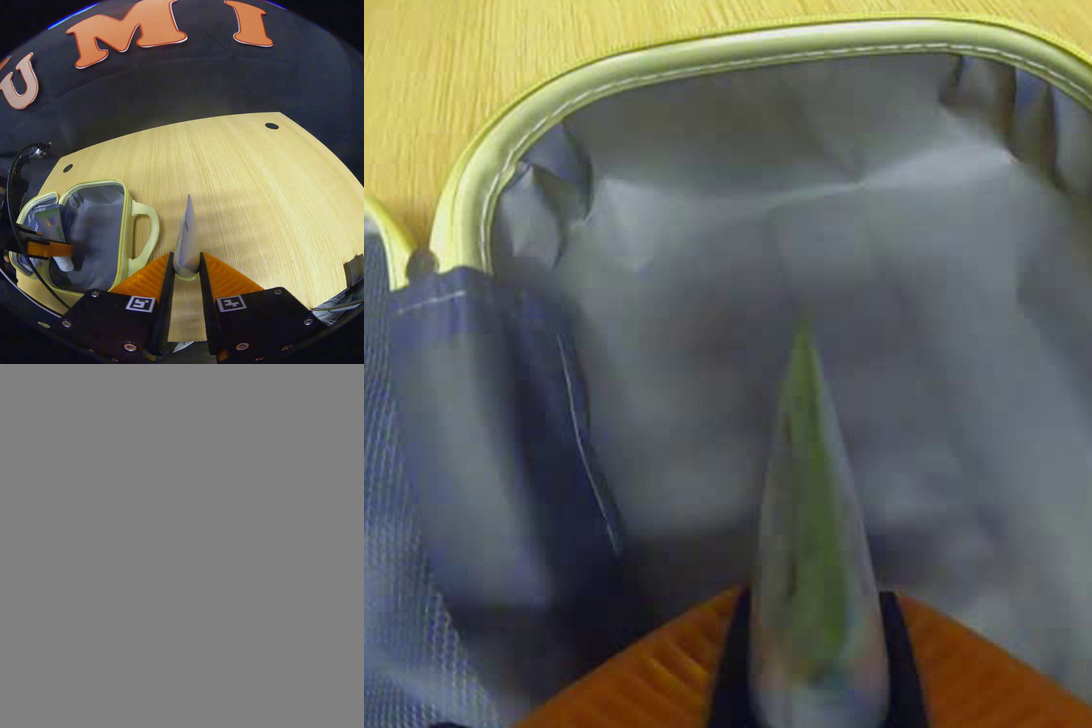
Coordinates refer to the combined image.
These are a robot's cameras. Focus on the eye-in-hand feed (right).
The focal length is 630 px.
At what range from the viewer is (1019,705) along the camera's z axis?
0.08 metres

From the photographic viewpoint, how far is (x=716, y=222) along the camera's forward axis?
0.705 feet

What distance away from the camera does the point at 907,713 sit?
0.09m

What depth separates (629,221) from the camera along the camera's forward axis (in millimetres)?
210

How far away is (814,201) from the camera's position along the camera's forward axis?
21.5 cm
